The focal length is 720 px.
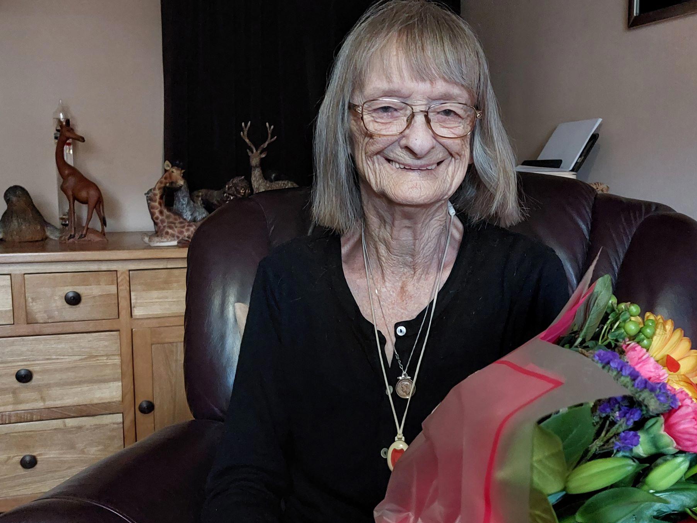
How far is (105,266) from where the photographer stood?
7.69 ft

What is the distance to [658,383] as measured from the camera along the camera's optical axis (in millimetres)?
524

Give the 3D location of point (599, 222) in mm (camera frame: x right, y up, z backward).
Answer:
(501, 77, -1422)

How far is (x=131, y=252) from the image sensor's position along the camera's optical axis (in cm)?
235

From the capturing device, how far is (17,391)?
2.31m

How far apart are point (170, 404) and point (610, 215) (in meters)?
1.64

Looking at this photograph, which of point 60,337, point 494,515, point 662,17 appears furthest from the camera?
point 60,337

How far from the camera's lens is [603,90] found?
2.23 metres

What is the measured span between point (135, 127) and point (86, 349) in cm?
97

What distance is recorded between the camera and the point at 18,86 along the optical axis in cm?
276

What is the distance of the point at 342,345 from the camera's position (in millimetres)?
1092

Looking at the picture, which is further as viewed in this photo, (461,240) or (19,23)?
(19,23)

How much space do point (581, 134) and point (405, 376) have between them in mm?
1438

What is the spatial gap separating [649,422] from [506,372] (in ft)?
0.37

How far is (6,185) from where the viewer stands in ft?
9.09

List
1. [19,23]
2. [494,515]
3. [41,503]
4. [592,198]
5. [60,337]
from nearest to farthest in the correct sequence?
[494,515] < [41,503] < [592,198] < [60,337] < [19,23]

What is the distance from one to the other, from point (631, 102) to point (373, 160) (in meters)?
1.32

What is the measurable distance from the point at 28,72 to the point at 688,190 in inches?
91.4

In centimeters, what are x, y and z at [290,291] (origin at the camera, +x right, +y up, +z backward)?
(-9, -5, -114)

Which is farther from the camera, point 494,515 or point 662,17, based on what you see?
point 662,17

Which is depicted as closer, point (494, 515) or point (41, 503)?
point (494, 515)

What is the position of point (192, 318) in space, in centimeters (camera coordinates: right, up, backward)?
(-31, -12, -146)

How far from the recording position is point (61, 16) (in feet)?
9.14
